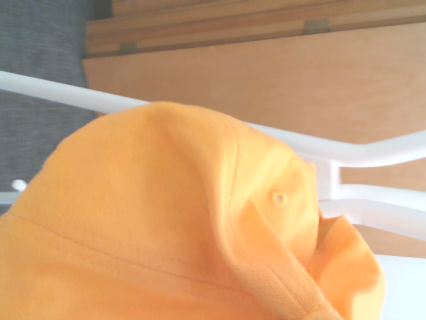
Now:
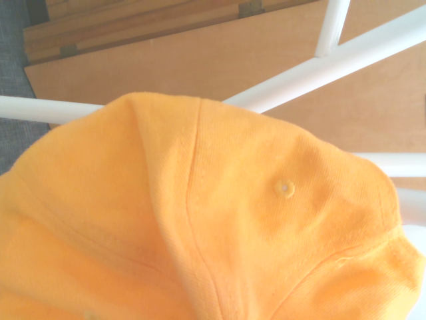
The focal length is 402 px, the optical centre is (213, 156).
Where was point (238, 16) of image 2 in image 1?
[303, 32]
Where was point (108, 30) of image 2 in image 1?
[170, 32]
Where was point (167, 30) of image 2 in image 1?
[228, 38]
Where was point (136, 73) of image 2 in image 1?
[192, 77]
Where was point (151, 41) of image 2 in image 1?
[211, 47]
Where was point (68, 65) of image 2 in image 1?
[126, 62]
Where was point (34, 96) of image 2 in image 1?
[88, 87]
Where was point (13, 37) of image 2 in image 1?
[76, 28]
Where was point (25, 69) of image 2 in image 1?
[83, 61]
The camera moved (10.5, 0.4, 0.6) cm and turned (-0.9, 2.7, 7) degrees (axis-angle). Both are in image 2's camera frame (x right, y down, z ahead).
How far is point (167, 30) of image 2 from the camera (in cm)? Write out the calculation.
Same point in image 1: (228, 38)
Lens distortion: small
Corrected for the turn = (228, 38) rotated by (0.9, -2.7, -7) degrees = (194, 31)
Shift in x = 194 − 167 = 27 px
Pixels from centre = 194 − 213 = -19 px
Depth = (focal length × move right − pixels from centre × move ahead) ÷ shift = (402 × 10.5 − (-19) × 0.6) ÷ 27 = (4221 − (-11.4)) ÷ 27 = 4232.4 ÷ 27 = 156.8 cm
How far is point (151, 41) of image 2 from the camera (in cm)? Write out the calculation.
Same point in image 1: (211, 47)
Lens distortion: small
Corrected for the turn = (211, 47) rotated by (0.9, -2.7, -7) degrees = (178, 42)
Shift in x = 178 − 151 = 27 px
Pixels from centre = 178 − 213 = -35 px
Depth = (focal length × move right − pixels from centre × move ahead) ÷ shift = (402 × 10.5 − (-35) × 0.6) ÷ 27 = (4221 − (-21)) ÷ 27 = 4242 ÷ 27 = 157.1 cm
